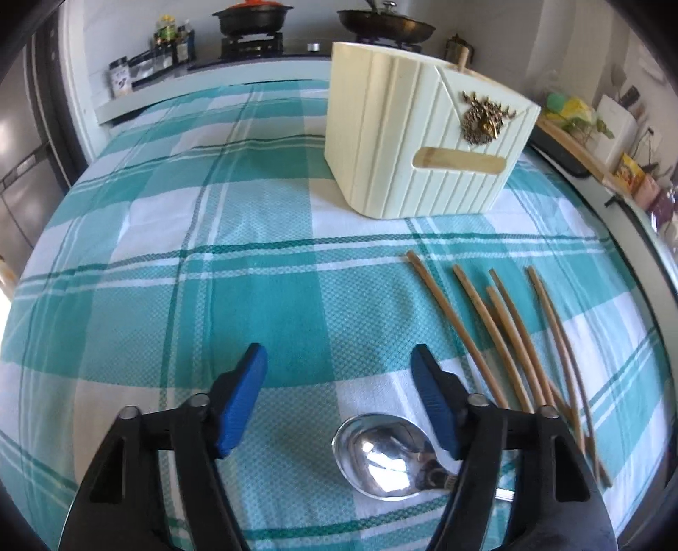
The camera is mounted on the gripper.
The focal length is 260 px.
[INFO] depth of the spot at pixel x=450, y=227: 0.205 m
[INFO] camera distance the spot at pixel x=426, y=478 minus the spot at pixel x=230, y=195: -0.121 m
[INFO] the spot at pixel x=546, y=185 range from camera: 0.304 m
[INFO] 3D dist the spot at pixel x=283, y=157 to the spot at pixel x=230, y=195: 0.076 m
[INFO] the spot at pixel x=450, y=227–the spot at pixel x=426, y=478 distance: 0.187 m
